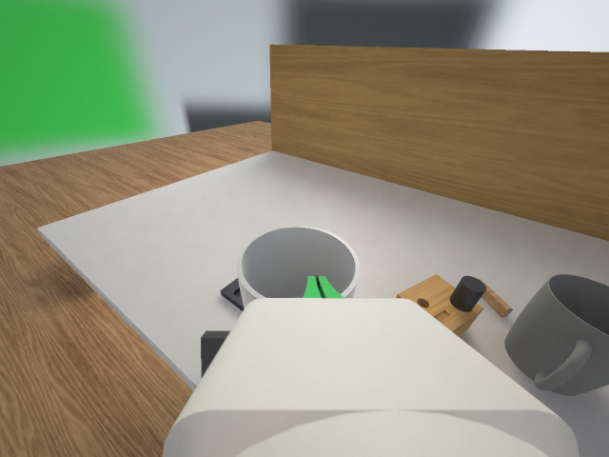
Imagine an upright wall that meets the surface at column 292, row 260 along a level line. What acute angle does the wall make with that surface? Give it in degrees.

4

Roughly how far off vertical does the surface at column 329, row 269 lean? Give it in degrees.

3

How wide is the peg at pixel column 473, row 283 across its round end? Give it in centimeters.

3

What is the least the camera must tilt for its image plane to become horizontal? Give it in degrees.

56

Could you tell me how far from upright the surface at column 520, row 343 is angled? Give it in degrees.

6

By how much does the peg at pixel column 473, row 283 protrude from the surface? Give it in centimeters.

4

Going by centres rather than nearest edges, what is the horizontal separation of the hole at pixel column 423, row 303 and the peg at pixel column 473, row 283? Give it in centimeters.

5

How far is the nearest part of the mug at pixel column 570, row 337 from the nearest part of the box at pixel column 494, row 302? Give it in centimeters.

2

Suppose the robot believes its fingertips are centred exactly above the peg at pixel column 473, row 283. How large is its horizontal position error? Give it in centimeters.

23

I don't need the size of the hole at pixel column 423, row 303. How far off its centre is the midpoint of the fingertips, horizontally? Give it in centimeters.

18

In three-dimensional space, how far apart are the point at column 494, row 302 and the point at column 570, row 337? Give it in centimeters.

13

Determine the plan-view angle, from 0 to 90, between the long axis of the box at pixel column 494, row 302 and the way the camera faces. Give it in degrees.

14

